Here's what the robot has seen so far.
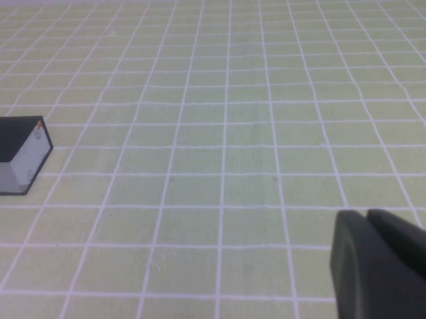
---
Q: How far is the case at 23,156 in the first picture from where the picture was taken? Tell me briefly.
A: Around 33.9 centimetres.
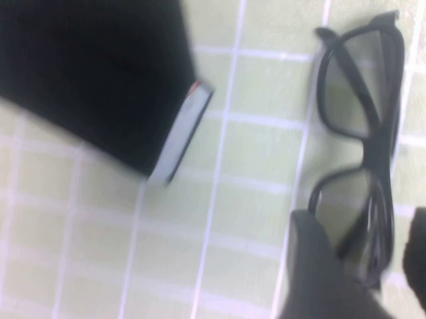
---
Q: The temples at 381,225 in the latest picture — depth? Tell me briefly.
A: Close to 22.5 centimetres.
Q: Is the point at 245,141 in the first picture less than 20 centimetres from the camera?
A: Nope.
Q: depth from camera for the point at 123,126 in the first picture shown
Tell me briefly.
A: Roughly 41.2 centimetres from the viewpoint.
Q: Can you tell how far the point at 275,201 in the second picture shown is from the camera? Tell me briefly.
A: Depth: 24.1 centimetres.
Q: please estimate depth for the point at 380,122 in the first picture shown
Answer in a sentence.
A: The point at 380,122 in the first picture shown sits about 39.2 centimetres away.
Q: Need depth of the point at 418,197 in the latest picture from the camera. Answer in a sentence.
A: I'd estimate 22.0 centimetres.
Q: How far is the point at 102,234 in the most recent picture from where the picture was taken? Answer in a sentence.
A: The depth is 26.7 centimetres.
